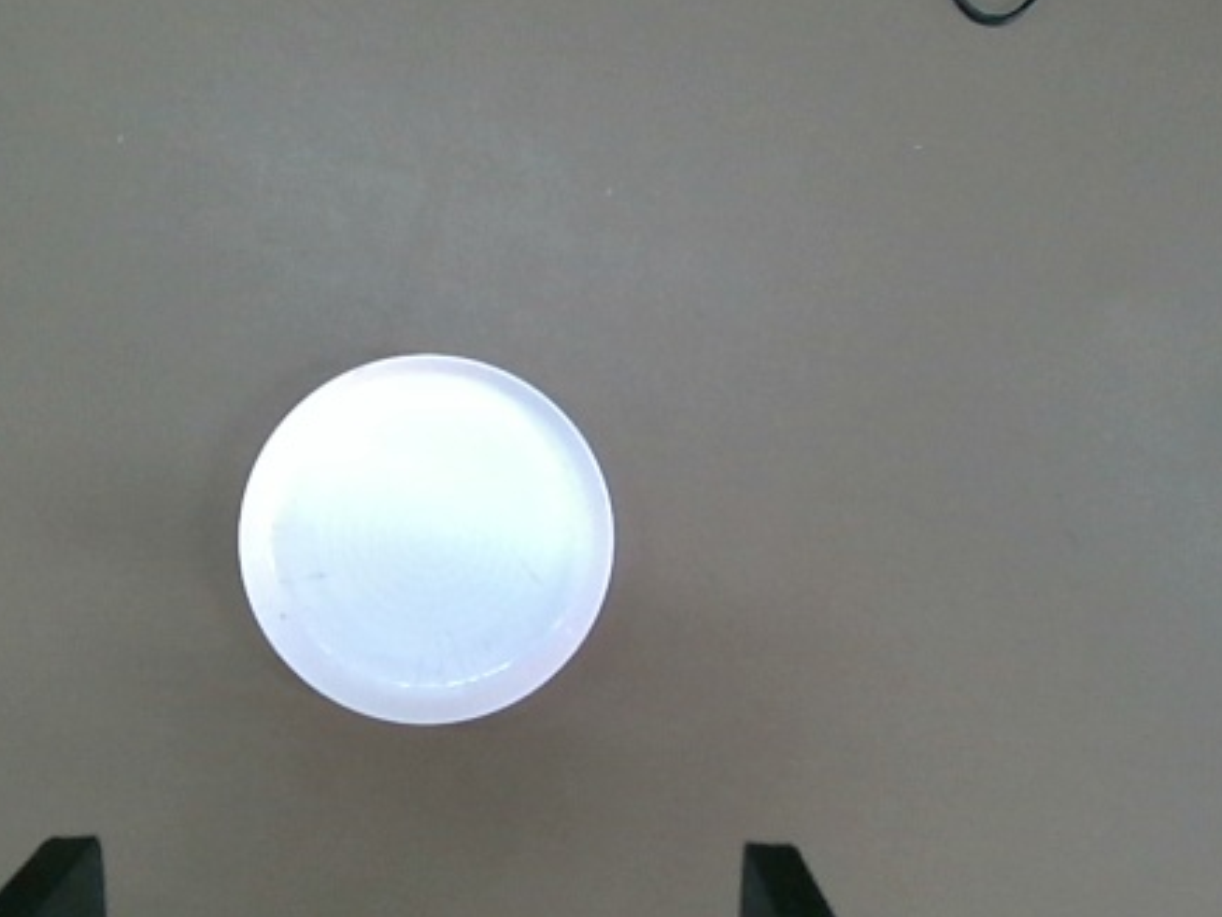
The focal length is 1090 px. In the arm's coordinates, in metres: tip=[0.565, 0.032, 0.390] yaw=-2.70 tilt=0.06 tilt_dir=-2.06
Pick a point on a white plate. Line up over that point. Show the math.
White plate: pixel (427, 506)
Going straight down, the gripper lands at: (437, 535)
Gap right in the picture ≈ -0.005 m
Gap up in the picture ≈ 0.015 m
Picture right, in the arm's axes = (cos(yaw), sin(yaw)) = (cos(-2.70), sin(-2.70)) = (-0.904, -0.427)
Picture up, in the arm's axes = (-sin(yaw), cos(yaw)) = (0.427, -0.904)
Move = gap right × picture right + gap up × picture up = -0.005 × (-0.904, -0.427) + 0.015 × (0.427, -0.904) = (0.011, -0.011) m
Goal = tip + move = (0.565, 0.032) + (0.011, -0.011) = (0.576, 0.021) m
Distance to move = √(0.011² + (-0.011)²) = 0.016 m
Already lined up (within 0.02 m)? 0.016 < 0.02, so yes
